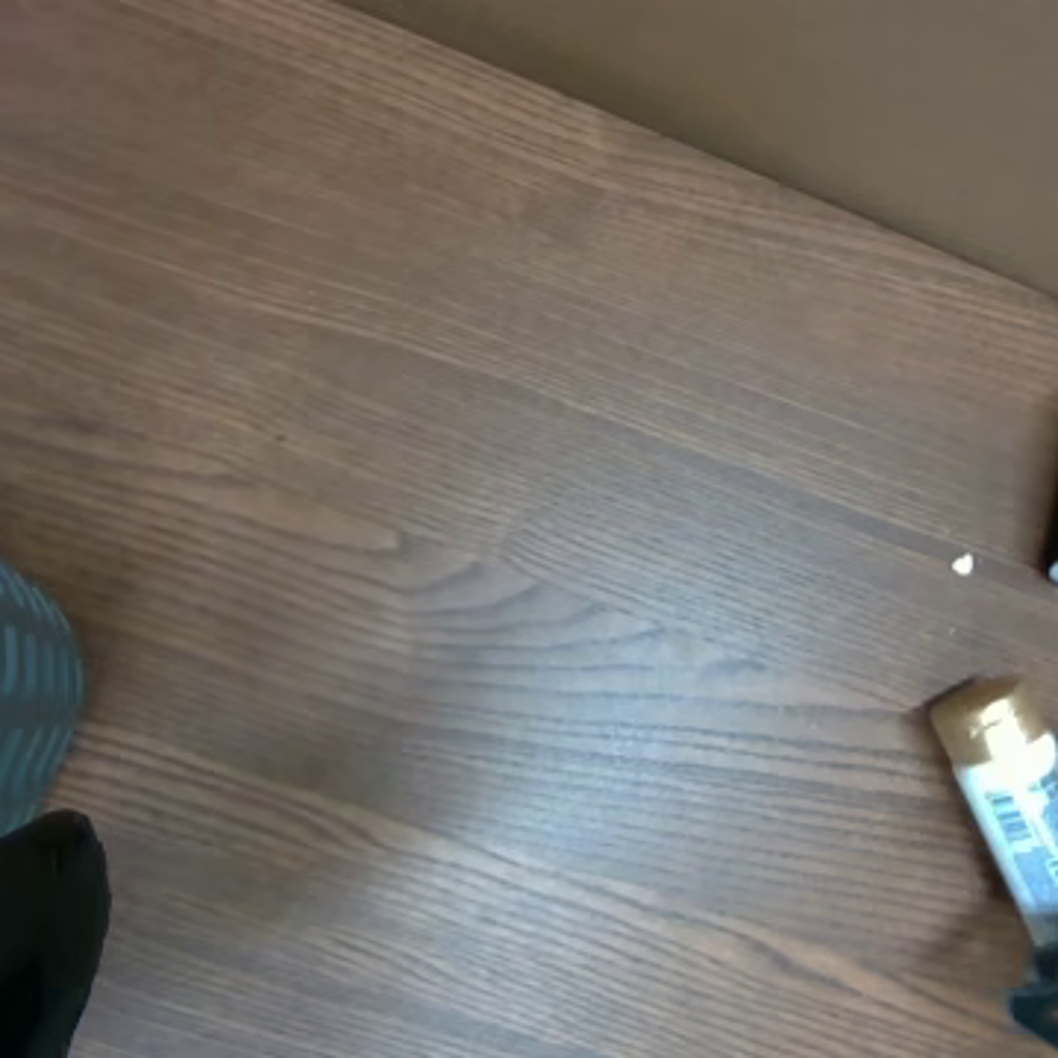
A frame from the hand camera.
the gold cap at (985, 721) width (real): 42 mm.
